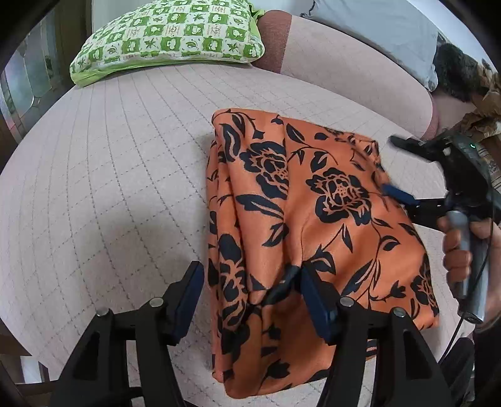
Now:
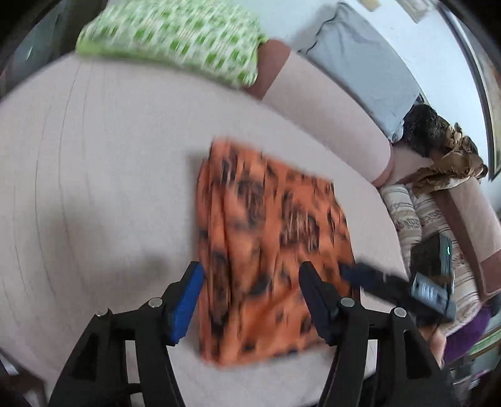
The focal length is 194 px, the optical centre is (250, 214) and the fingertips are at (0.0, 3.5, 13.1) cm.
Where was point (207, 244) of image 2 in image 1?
[216, 234]
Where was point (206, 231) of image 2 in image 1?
[215, 218]
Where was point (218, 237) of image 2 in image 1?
[227, 223]
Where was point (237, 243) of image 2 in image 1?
[252, 227]
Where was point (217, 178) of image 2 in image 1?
[221, 152]
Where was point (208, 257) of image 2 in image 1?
[217, 250]
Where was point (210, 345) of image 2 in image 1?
[221, 363]
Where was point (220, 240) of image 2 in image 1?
[230, 227]
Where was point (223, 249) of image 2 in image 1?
[234, 237]
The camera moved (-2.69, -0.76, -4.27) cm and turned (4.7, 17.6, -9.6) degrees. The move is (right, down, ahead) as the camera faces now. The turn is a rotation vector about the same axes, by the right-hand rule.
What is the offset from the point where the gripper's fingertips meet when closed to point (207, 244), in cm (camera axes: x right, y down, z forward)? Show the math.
Same point in image 1: (216, 234)
Lens distortion: small
With the camera's turn undone = (216, 234) rotated by (-4.7, -17.6, 9.6) degrees = (143, 241)
Disparity in x = 143 - 207 = -64 px
Pixels from centre = 143 - 250 = -107 px
Depth = (focal length * move right - pixels from centre * move ahead) / disparity = (194 * (-2.69) - (-107) * (-4.27)) / (-64) = (-521.86 - 456.89) / (-64) = -978.75 / (-64) = 15.3 cm
Right of the camera = (x - centre x) * depth / focal length = (207 - 250) * 15.3 / 194 = -3.4 cm
Down from the camera = (y - centre y) * depth / focal length = (244 - 214) * 15.3 / 194 = 2.4 cm
From the fingertips = (right, down, depth) - fingertips = (-3.4, 2.4, 15.3) - (0.0, 3.5, 13.1) = (-3.4, -1.1, 2.2) cm
Would closing now pinch that exact spot? no
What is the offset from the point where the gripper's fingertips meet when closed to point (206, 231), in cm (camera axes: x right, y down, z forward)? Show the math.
Same point in image 1: (215, 218)
Lens distortion: small
With the camera's turn undone = (215, 218) rotated by (-4.7, -17.6, 9.6) degrees = (146, 223)
Disparity in x = 146 - 206 = -60 px
Pixels from centre = 146 - 250 = -104 px
Depth = (focal length * move right - pixels from centre * move ahead) / disparity = (194 * (-2.69) - (-104) * (-4.27)) / (-60) = (-521.86 - 444.08) / (-60) = -965.94 / (-60) = 16.1 cm
Right of the camera = (x - centre x) * depth / focal length = (206 - 250) * 16.1 / 194 = -3.7 cm
Down from the camera = (y - centre y) * depth / focal length = (231 - 214) * 16.1 / 194 = 1.4 cm
From the fingertips = (right, down, depth) - fingertips = (-3.7, 1.4, 16.1) - (0.0, 3.5, 13.1) = (-3.7, -2.1, 3.0) cm
Would closing now pinch that exact spot? no
